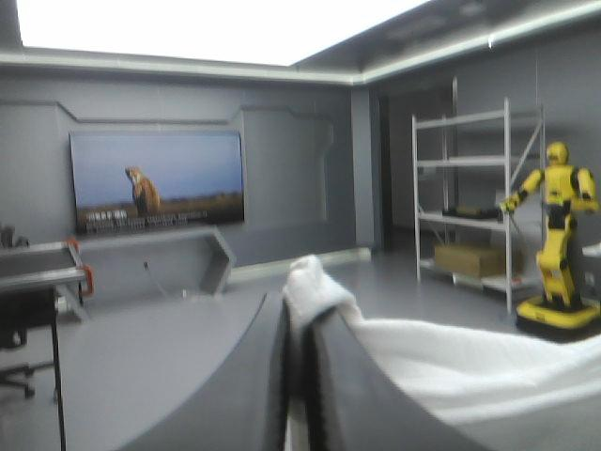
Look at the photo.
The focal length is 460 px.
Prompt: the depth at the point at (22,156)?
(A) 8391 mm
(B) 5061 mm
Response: B

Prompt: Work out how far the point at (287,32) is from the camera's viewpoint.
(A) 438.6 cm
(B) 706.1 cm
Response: A

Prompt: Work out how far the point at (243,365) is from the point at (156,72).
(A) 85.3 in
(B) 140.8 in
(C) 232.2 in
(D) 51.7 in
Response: C

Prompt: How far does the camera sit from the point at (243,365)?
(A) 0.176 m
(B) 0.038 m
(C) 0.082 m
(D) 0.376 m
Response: C

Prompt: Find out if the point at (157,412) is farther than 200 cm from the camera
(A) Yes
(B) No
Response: A

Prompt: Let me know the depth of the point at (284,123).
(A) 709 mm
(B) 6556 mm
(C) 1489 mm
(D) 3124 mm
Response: B

